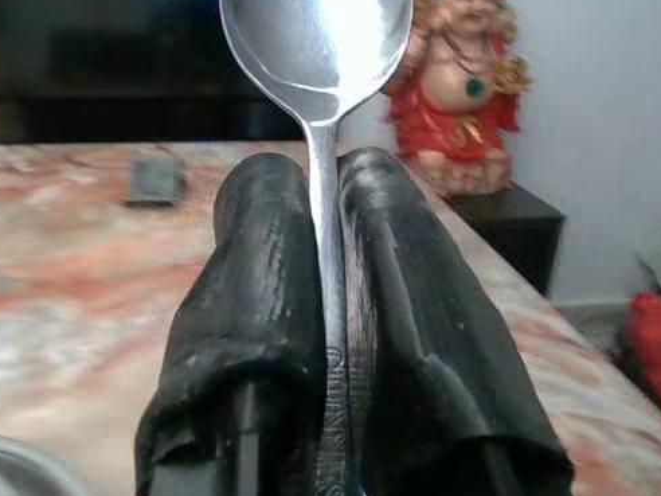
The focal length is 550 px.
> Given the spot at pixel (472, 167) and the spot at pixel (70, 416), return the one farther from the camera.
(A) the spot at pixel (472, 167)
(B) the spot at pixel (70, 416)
A
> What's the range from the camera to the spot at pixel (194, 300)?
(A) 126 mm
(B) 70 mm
B
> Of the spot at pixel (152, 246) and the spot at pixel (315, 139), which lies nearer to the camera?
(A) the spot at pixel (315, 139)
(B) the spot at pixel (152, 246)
A
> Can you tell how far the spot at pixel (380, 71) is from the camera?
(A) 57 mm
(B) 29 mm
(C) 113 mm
C
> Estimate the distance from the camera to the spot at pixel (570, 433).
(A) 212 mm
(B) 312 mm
B
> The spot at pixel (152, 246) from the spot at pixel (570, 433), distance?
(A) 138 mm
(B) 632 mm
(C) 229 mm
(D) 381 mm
D
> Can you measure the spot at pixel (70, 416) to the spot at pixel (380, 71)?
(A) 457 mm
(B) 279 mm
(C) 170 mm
B
